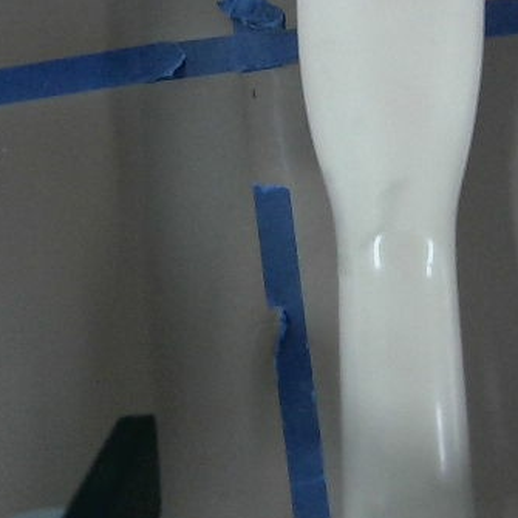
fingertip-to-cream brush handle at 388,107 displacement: 0 centimeters to the right / 7 centimeters up / 1 centimeter back
